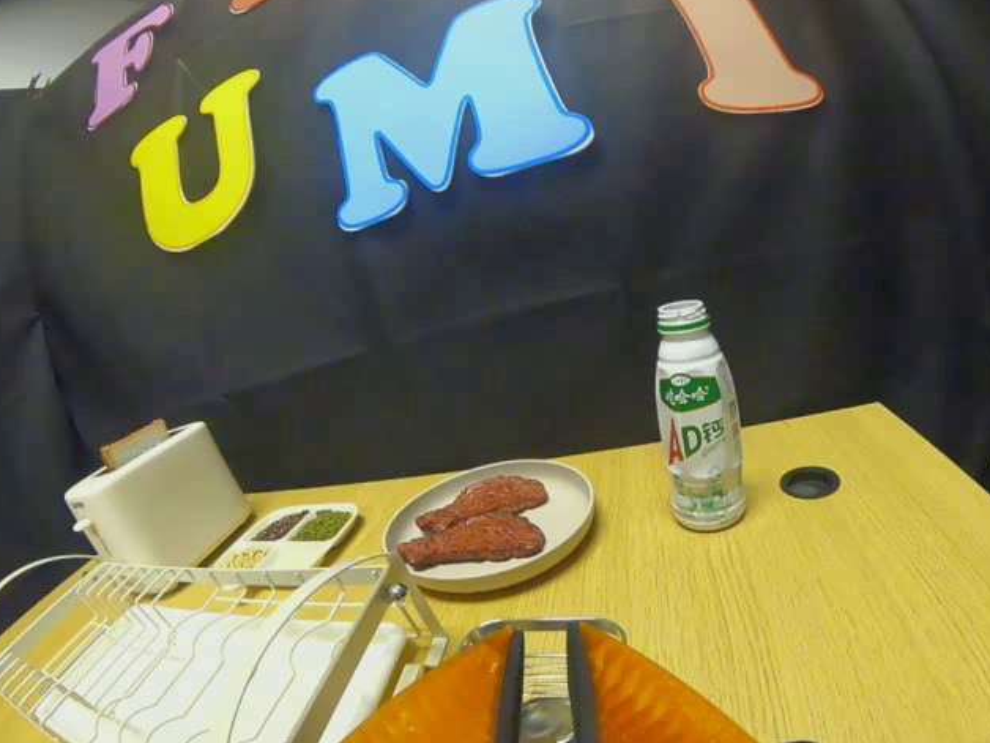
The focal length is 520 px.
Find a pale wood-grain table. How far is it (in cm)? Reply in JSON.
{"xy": [910, 657], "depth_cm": 20.4}
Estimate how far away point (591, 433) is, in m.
0.597
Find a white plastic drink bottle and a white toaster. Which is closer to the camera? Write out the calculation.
White plastic drink bottle: pixel (702, 421), depth ~ 34.4 cm
White toaster: pixel (156, 511), depth ~ 45.2 cm
Comparison: 34.4 < 45.2
Closer to the camera: white plastic drink bottle
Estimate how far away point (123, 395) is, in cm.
72.1
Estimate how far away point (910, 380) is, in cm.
51.8
